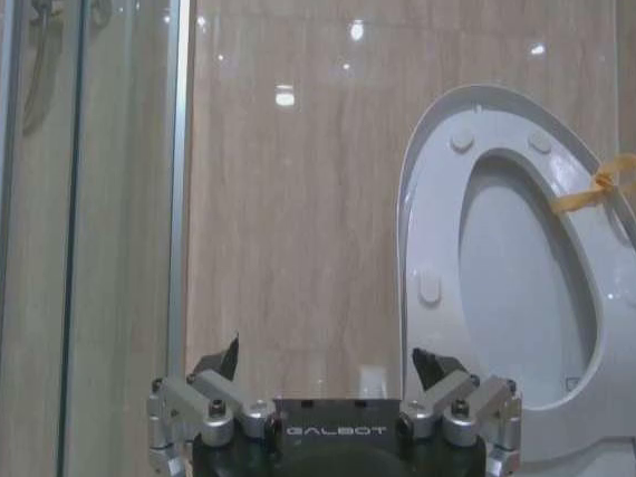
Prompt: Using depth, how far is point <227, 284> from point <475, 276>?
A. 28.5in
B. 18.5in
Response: B.

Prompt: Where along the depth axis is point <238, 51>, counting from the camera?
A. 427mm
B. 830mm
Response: B.

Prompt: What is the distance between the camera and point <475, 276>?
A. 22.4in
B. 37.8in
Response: A.

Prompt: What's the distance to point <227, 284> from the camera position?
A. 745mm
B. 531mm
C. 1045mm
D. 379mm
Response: A.

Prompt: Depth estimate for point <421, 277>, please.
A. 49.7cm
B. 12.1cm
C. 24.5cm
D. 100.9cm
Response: A.

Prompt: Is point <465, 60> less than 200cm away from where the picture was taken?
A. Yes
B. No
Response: A.

